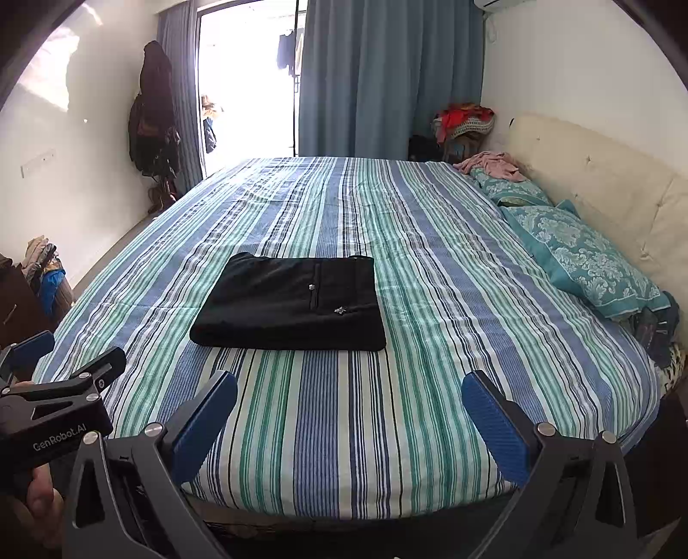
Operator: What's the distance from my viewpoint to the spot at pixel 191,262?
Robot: 59.9 centimeters
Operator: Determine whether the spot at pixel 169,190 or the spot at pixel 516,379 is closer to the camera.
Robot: the spot at pixel 516,379
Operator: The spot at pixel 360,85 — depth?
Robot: 179.5 centimeters
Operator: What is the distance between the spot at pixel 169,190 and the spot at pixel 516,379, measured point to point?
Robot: 289.4 centimeters
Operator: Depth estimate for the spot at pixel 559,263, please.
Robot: 58.5 centimeters
